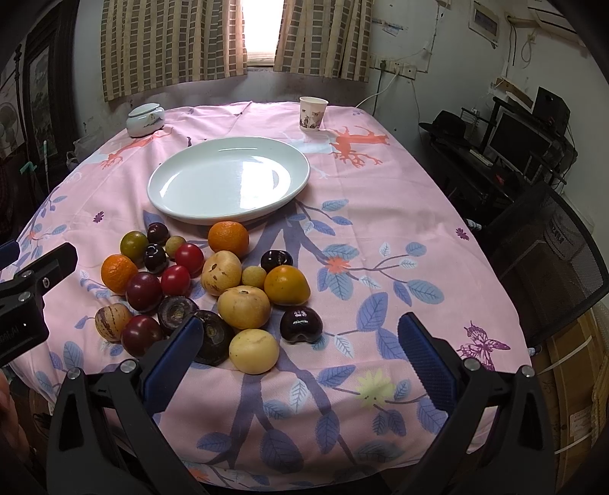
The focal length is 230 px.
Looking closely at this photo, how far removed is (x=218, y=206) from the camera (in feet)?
1.009

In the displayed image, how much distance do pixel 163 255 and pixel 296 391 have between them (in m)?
0.191

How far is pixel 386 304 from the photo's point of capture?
0.728 feet

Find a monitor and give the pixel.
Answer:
(522, 142)

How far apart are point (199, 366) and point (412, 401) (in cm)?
17.5

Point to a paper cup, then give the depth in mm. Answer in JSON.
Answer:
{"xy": [312, 113], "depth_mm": 507}

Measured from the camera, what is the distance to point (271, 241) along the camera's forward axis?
0.917 ft

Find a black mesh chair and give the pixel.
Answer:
(548, 262)

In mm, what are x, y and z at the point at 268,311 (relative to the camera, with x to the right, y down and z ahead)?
(-27, 52, 191)

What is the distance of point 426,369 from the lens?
7.6 centimetres

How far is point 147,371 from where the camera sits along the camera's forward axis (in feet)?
0.199

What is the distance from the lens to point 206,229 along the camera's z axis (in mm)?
283

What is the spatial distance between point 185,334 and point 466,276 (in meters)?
0.306

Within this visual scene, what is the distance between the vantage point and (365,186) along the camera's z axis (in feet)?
1.210

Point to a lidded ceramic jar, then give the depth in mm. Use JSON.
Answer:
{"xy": [145, 120], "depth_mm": 508}

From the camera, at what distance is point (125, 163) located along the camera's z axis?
1.347 ft

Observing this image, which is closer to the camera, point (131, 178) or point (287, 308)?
point (287, 308)

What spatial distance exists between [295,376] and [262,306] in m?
0.061

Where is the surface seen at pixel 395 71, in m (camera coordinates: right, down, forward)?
(0.524, -0.987, 0.947)

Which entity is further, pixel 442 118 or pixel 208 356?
pixel 442 118

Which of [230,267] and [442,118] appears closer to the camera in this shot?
[230,267]

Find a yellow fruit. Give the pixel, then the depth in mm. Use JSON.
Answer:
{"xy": [254, 350], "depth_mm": 157}

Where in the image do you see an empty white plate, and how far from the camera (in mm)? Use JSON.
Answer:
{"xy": [228, 178], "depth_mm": 358}
